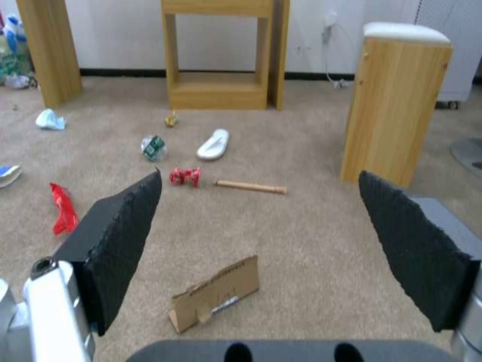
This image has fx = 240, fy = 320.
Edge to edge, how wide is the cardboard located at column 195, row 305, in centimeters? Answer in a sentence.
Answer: The real-world width of the cardboard located at column 195, row 305 is close to 6.6 cm.
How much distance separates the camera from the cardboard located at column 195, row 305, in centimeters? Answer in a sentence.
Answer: The camera sees the cardboard located at column 195, row 305 at a depth of 50.4 cm.
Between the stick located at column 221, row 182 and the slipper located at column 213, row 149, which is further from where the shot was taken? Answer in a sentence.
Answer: Comparing the slipper located at column 213, row 149 with the stick located at column 221, row 182, the object at greater depth is the slipper.
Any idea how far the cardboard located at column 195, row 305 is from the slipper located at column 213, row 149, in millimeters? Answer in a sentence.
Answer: The distance from the cardboard located at column 195, row 305 to the slipper located at column 213, row 149 is 600 mm.
